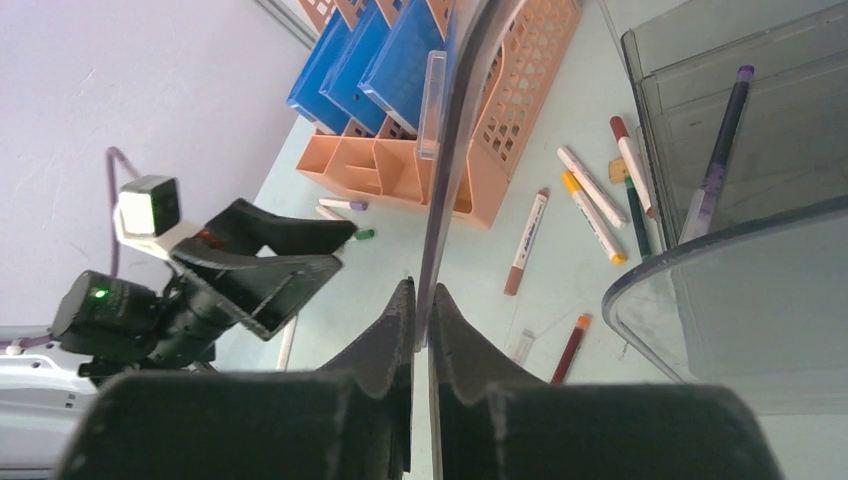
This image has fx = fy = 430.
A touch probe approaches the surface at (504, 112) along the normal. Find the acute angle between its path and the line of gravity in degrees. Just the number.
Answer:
88
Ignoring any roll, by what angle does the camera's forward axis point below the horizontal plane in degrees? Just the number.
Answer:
45
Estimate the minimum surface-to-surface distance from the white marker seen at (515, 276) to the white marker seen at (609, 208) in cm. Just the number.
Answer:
3.2
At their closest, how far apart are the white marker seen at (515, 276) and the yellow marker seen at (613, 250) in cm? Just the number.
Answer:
2.4
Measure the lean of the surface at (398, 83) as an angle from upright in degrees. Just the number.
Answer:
2
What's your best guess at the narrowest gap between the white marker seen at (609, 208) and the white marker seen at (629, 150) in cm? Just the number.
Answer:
1.8
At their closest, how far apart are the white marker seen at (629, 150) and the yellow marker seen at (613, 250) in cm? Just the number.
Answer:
3.6
